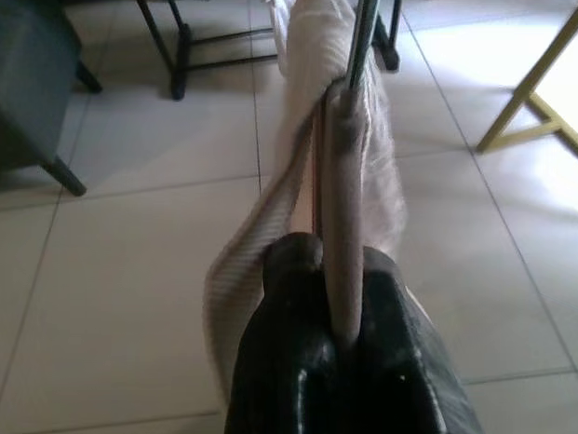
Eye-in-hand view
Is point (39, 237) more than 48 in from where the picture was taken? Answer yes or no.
no

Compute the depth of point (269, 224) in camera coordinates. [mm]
Approximately 95 mm.

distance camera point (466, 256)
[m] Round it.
Looks like 0.81 m.

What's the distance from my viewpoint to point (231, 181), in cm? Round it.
About 94 cm from the camera.

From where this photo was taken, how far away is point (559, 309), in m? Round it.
The camera is 0.75 m from point (559, 309).

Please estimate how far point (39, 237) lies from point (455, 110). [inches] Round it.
Roughly 45 in.

